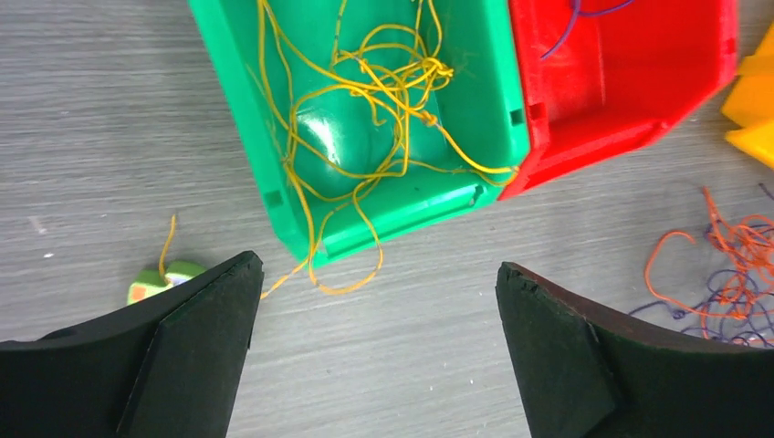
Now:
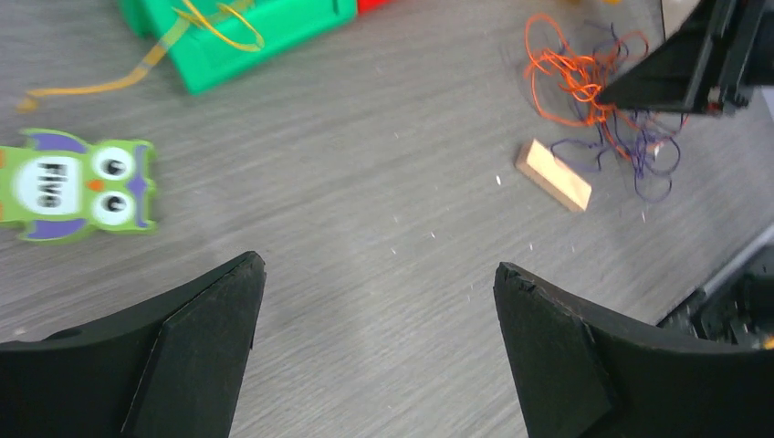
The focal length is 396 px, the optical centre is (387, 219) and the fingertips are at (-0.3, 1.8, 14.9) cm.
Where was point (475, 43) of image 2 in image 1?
[613, 208]
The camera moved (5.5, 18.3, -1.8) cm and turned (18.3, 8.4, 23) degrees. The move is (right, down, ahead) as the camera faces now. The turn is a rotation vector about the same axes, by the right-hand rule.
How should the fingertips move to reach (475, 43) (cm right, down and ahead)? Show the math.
Match in image 1: (613, 208)
Lens distortion: small
Corrected for the turn = (613, 208) rotated by (-18.3, -8.4, -23) degrees = (548, 258)
Shift in y = 258 - 43 = 215 px
Pixels from centre = 258 - 219 = 39 px
Depth = (focal length * move down - pixels from centre * move ahead) / shift = (396 * 18.3 - 39 * (-1.8)) / 215 = (7246.8 - (-70.2)) / 215 = 7317 / 215 = 34.0 cm
Right of the camera ~ 7.7 cm
Down from the camera ~ -15.3 cm
Offset = (right, down, depth) - fingertips = (7.7, -15.3, 34.0) - (-0.3, 1.8, 14.9) = (8.0, -17.1, 19.1) cm
Is that point where the fingertips would close? no
